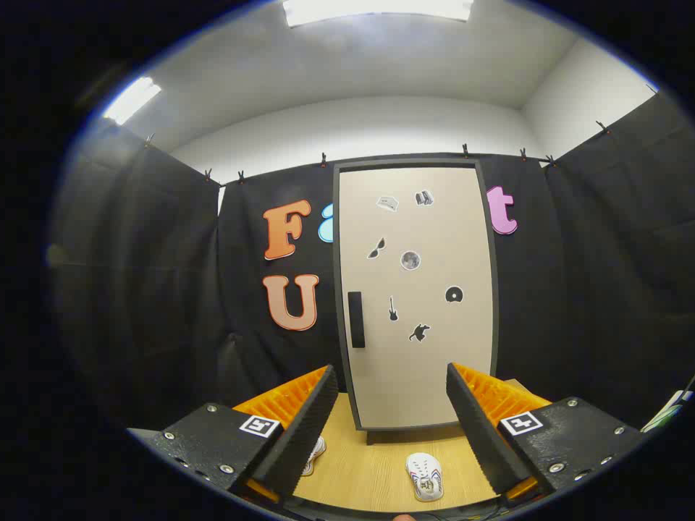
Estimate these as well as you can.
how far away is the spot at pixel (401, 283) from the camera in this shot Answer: Around 19.7 inches.
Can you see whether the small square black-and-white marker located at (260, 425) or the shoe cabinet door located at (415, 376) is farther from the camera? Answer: The shoe cabinet door.
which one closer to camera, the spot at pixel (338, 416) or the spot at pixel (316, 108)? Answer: The spot at pixel (338, 416).
